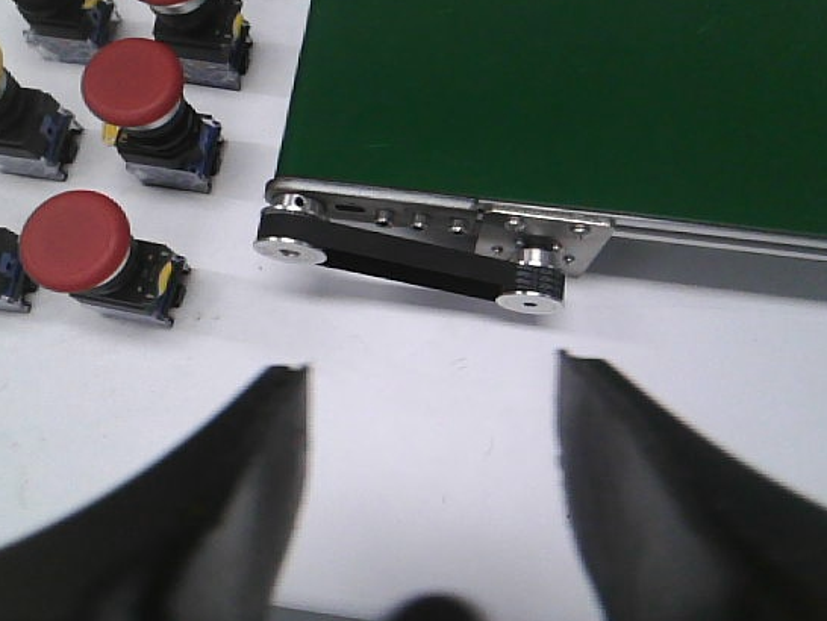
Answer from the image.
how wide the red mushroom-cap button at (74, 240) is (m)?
Just about 0.038 m.

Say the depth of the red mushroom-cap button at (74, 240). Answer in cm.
Close to 26.6 cm.

